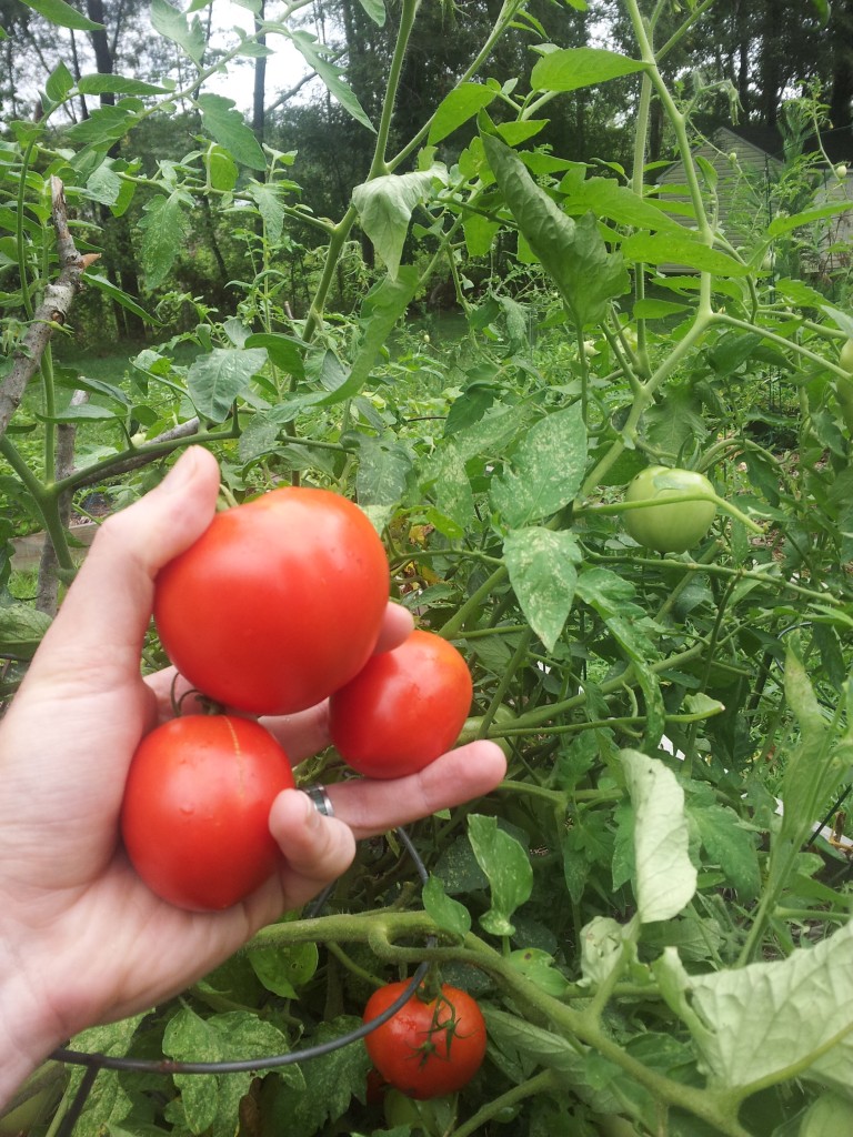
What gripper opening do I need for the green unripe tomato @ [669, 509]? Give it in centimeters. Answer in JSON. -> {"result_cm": 5.4}
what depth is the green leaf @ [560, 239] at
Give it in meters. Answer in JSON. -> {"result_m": 0.546}
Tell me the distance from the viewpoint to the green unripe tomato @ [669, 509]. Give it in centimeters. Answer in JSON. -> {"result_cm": 60.5}
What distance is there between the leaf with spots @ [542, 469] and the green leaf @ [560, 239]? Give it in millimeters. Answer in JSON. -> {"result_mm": 116}
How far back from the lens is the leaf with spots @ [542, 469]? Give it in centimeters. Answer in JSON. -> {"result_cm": 54.5}
